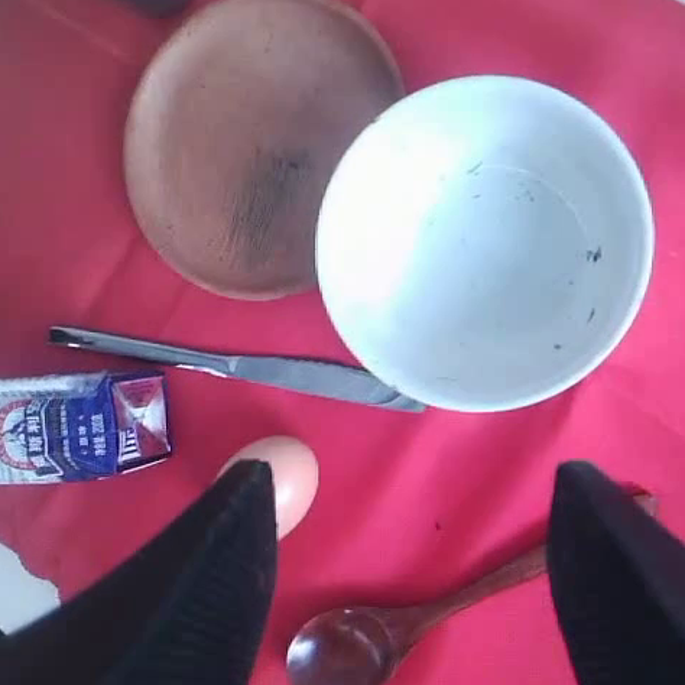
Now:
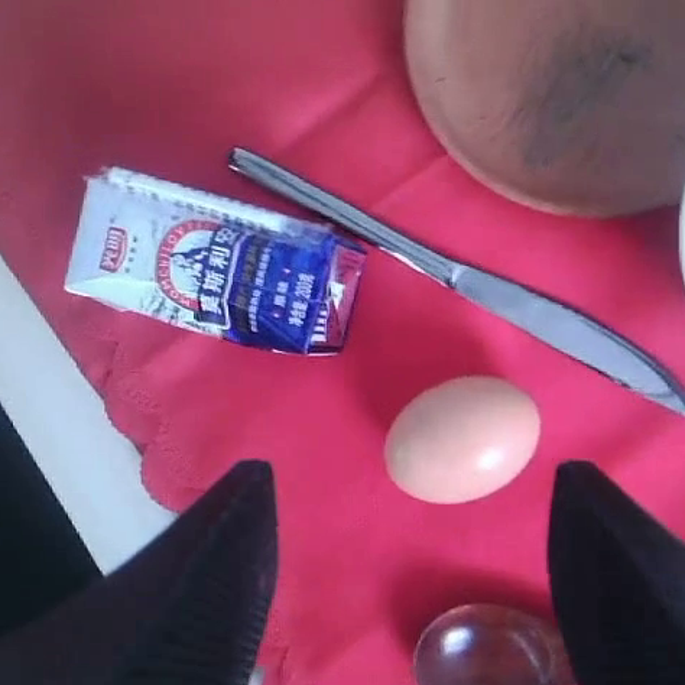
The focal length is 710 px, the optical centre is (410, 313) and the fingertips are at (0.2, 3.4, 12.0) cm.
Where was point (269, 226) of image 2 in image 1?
[60, 388]
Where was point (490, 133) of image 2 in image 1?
[218, 255]
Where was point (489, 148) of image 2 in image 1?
[220, 266]
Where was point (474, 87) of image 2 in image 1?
[195, 224]
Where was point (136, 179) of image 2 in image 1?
out of view
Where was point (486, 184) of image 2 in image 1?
[223, 294]
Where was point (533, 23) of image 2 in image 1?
[223, 164]
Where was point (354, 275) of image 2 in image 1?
[155, 394]
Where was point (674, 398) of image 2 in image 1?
[412, 402]
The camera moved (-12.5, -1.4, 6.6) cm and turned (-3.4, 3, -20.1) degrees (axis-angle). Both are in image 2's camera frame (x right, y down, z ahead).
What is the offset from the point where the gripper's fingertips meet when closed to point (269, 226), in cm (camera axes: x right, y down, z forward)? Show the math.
In image 1: (60, 388)
Lens distortion: small
With the camera's turn undone = (60, 388) rotated by (3.4, -3, 20.1) degrees = (16, 213)
Disparity in x = 16 − 269 = -253 px
Pixels from centre = 16 − 410 = -394 px
Depth = (focal length × move right − pixels from centre × move ahead) ÷ disparity = (710 × (-12.5) − (-394) × 6.6) ÷ (-253) = (-8875 − (-2600.4)) ÷ (-253) = -6274.6 ÷ (-253) = 24.8 cm
Right of the camera = (x − centre x) × depth ÷ focal length = (269 − 410) × 24.8 ÷ 710 = -4.9 cm
Down from the camera = (y − centre y) × depth ÷ focal length = (226 − 313) × 24.8 ÷ 710 = -3.0 cm
Offset = (right, down, depth) − fingertips = (-4.9, -3.0, 24.8) − (0.2, 3.4, 12.0) = (-5.1, -6.4, 12.8) cm
Would the fingertips close on that exact spot? no
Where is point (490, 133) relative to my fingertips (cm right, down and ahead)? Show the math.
In image 1: (218, 255)
Lens distortion: small
With the camera's turn undone = (218, 255) rotated by (3.4, -3, 20.1) degrees = (216, 141)
Disparity in x = 216 − 490 = -274 px
Pixels from centre = 216 − 410 = -194 px
Depth = (focal length × move right − pixels from centre × move ahead) ÷ disparity = (710 × (-12.5) − (-194) × 6.6) ÷ (-274) = (-8875 − (-1280.4)) ÷ (-274) = -7594.6 ÷ (-274) = 27.7 cm
Right of the camera = (x − centre x) × depth ÷ focal length = (490 − 410) × 27.7 ÷ 710 = 3.1 cm
Down from the camera = (y − centre y) × depth ÷ focal length = (133 − 313) × 27.7 ÷ 710 = -7.0 cm
Offset = (right, down, depth) − fingertips = (3.1, -7.0, 27.7) − (0.2, 3.4, 12.0) = (2.9, -10.4, 15.7) cm
Would the fingertips close on that exact spot? no
